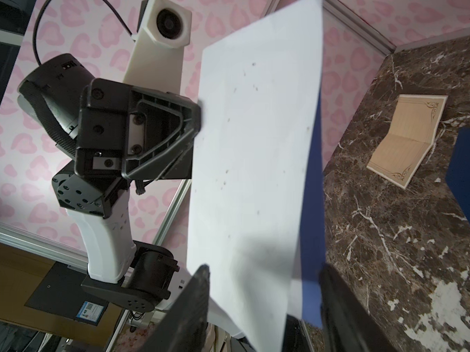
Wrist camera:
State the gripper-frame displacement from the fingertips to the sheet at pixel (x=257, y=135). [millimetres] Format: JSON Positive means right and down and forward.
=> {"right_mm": -3, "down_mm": -45, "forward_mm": 33}
